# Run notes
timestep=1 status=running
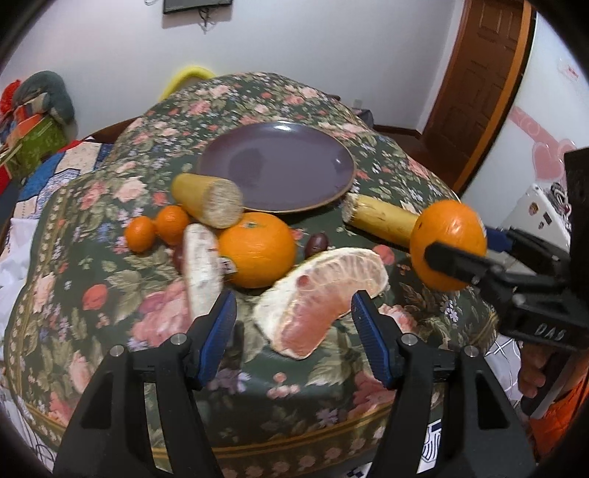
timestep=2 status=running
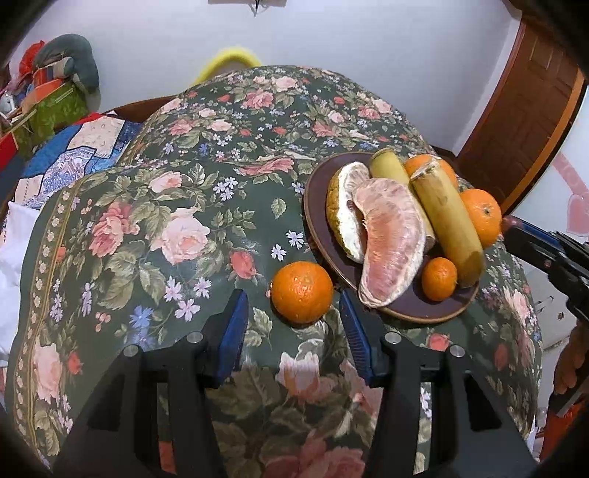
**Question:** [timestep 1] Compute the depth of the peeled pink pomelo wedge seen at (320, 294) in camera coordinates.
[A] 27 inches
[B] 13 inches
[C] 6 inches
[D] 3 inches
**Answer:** C

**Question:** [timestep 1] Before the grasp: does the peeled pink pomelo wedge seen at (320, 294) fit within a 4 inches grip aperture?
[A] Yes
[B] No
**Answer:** A

